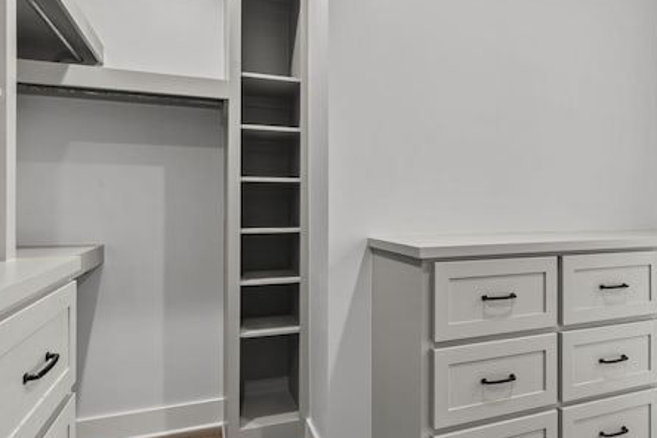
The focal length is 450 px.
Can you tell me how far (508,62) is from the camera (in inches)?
83.5

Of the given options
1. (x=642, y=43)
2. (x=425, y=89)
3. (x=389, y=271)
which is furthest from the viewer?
(x=642, y=43)

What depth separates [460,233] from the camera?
6.63ft

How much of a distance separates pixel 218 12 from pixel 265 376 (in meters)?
1.96

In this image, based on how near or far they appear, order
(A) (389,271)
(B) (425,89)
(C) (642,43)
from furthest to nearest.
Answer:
(C) (642,43), (B) (425,89), (A) (389,271)

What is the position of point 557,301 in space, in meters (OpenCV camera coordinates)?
(0.84, 0.30, 1.57)

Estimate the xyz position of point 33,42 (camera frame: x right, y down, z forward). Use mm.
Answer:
(-1359, -819, 2218)

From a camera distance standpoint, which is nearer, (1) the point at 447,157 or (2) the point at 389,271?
(2) the point at 389,271

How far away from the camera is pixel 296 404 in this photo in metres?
2.27

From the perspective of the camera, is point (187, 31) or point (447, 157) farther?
point (187, 31)

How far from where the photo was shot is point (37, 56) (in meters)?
2.24

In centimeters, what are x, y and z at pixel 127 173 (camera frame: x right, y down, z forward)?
(-98, -22, 232)

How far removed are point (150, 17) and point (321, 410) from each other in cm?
207

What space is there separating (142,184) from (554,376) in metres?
2.05

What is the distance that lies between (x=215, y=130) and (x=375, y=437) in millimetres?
1669

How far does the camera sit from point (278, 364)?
249cm

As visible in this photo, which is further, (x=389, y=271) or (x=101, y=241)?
(x=101, y=241)

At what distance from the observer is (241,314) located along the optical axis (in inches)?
95.8

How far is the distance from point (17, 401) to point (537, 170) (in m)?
2.15

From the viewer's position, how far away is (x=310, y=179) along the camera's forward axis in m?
2.12

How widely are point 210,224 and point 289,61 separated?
0.97 m

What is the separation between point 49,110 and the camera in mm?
2213

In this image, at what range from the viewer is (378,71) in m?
1.92
